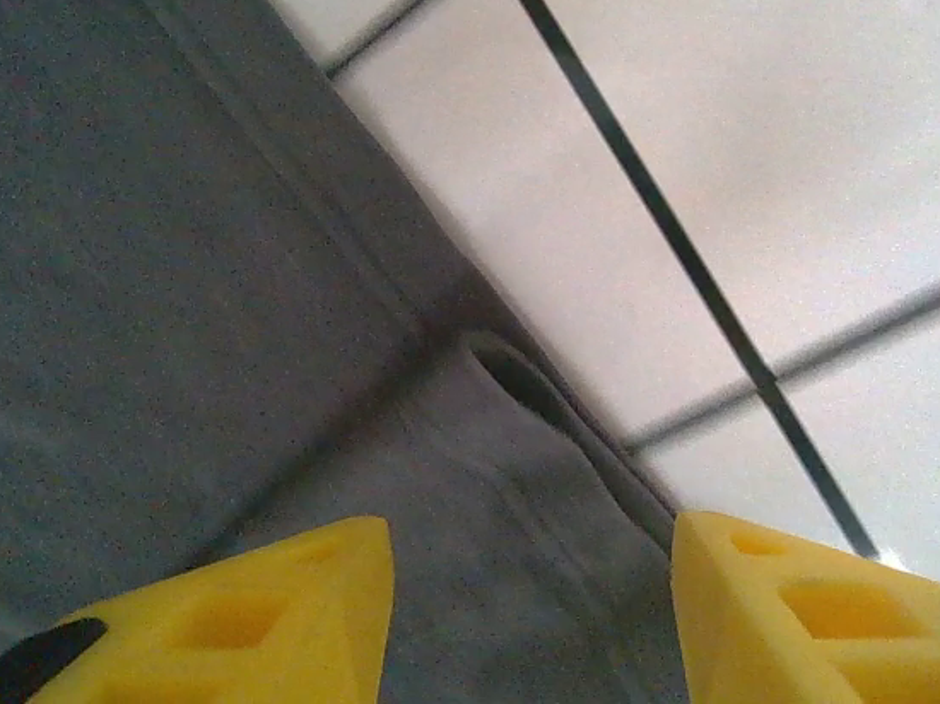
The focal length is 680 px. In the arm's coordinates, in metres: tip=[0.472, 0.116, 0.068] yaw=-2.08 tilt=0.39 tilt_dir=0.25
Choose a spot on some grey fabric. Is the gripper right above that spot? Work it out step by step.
Grey fabric: at (535, 592)
Spot straight below the gripper: (596, 422)
Error right in the image ~ -0.015 m
Error up in the image ~ -0.044 m
Image right, in the arm's axes = (cos(yaw), sin(yaw)) = (cos(-2.08), sin(-2.08)) = (-0.487, -0.873)
Image up, in the arm's axes = (-sin(yaw), cos(yaw)) = (0.873, -0.487)
Move = error right * image right + error up * image up = -0.015 * (-0.487, -0.873) + (-0.044) * (0.873, -0.487) = (-0.031, 0.035) m
Target = tip + move = (0.472, 0.116) + (-0.031, 0.035) = (0.441, 0.151) m
Length of the move = sqrt((-0.031)**2 + 0.035**2) = 0.047 m
Lined up (within 0.02 m)? 0.047 >= 0.02, so no
